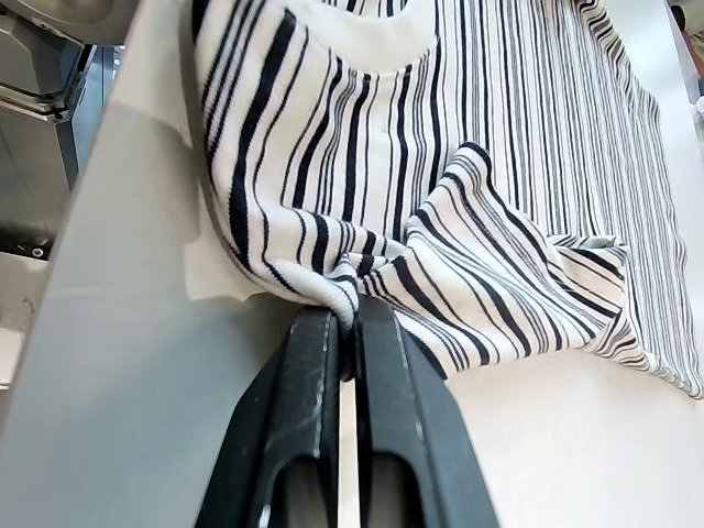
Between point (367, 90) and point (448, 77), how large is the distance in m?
0.055

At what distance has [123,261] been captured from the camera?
3.30 inches

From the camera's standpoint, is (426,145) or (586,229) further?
(586,229)

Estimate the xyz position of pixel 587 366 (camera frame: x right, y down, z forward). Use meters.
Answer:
(0.136, 0.049, 0.192)

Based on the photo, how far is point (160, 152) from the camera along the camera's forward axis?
0.088m

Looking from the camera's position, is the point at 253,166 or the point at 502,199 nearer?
the point at 253,166

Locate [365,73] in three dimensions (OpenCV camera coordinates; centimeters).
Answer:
(0.6, -7.9, 12.7)

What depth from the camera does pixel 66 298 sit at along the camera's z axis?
3.11 inches

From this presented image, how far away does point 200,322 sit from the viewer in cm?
8.9

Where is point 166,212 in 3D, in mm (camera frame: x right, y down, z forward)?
(-48, -18, 87)

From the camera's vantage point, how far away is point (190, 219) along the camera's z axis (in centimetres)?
8.9

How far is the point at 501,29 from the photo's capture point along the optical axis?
0.199m

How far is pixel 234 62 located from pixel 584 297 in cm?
17.7

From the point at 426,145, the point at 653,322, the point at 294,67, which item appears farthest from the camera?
the point at 653,322

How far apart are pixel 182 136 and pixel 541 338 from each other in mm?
141

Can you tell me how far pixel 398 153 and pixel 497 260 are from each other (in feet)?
0.198

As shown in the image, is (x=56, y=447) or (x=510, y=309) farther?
(x=510, y=309)

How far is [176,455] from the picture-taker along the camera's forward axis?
0.088 metres

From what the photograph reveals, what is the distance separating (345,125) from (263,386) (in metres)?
0.095

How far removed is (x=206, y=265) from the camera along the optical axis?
90 mm

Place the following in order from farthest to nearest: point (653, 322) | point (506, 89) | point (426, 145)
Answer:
point (653, 322)
point (506, 89)
point (426, 145)

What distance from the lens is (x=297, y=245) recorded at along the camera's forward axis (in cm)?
9.4
